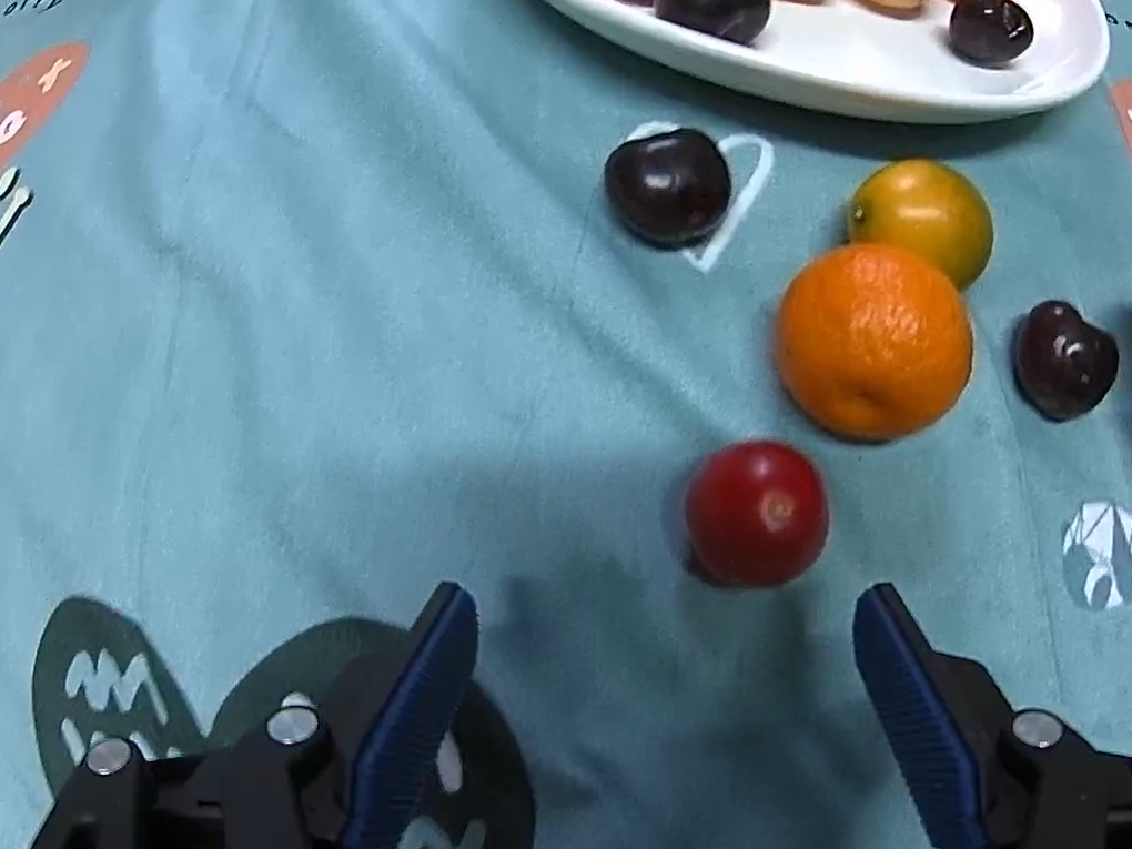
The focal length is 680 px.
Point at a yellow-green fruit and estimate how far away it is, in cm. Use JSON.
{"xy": [920, 218], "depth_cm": 15.2}
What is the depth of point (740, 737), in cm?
13.7
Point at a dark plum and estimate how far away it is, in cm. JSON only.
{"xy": [667, 187], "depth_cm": 16.1}
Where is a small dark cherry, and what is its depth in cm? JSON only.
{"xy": [1064, 356], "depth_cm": 16.1}
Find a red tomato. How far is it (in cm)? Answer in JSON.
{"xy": [757, 513], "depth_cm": 12.8}
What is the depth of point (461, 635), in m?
0.11
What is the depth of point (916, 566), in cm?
15.5
